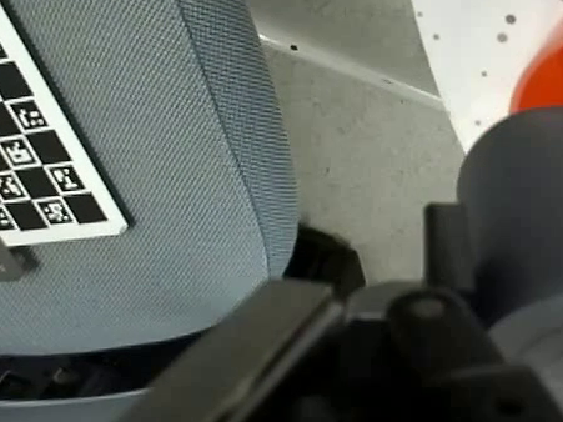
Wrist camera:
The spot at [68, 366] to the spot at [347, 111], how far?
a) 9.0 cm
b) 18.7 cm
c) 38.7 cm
c
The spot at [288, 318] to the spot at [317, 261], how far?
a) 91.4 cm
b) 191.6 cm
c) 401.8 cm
a
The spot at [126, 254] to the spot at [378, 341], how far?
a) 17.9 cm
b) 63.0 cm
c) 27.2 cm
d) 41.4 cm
d
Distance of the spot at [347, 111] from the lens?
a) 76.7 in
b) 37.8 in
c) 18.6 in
b
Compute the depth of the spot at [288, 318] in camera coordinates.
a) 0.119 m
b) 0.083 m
a
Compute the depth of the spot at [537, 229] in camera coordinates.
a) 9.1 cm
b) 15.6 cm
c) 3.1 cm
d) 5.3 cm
b
